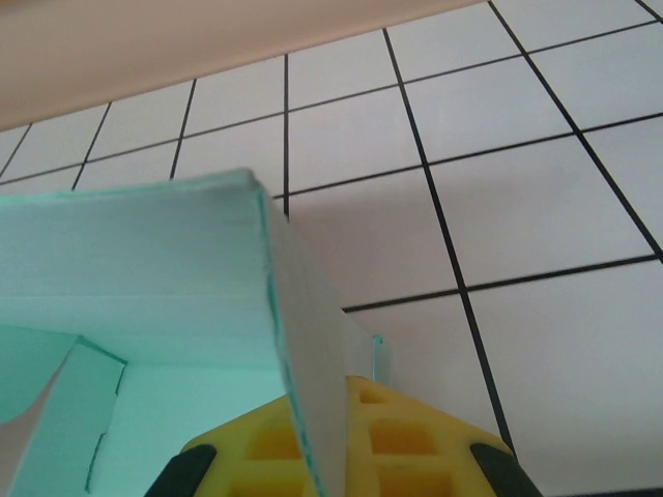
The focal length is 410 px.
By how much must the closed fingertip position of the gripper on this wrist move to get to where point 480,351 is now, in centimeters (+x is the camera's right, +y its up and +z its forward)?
(7.1, -1.4, 10.7)

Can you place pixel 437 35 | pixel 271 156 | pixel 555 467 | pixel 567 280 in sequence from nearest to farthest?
pixel 555 467, pixel 567 280, pixel 271 156, pixel 437 35

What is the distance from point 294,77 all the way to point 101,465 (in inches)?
13.26

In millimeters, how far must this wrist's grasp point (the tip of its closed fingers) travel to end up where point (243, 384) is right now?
138

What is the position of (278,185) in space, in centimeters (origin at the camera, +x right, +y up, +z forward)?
(-3.9, 4.9, 30.2)

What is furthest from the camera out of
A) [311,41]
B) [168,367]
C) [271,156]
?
[311,41]

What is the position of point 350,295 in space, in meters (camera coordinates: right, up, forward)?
(0.011, -0.024, 0.235)

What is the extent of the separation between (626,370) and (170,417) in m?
0.224

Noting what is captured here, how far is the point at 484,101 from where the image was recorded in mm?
303

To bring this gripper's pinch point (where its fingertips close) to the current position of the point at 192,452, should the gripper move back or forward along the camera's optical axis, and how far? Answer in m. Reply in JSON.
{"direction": "back", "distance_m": 0.030}

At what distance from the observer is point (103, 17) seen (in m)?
0.406

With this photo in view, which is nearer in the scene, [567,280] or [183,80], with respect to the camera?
[567,280]

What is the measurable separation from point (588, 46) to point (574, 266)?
20.6 cm

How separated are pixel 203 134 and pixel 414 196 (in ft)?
0.678

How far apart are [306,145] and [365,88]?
78 millimetres

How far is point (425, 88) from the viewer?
329 mm

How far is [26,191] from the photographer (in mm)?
379

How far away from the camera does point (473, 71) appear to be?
0.327 metres

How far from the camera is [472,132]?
0.288 m

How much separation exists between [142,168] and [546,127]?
1.055 ft

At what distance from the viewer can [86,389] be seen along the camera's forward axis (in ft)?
0.696

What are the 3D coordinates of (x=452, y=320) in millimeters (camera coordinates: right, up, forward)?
(63, -35, 212)

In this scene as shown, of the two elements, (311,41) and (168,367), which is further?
(311,41)

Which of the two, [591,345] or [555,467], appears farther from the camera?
[591,345]

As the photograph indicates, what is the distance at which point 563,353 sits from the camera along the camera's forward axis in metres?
0.191

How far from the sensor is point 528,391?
7.26 inches

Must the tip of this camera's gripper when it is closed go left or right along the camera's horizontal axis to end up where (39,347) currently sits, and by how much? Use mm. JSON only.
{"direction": "left", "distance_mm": 140}
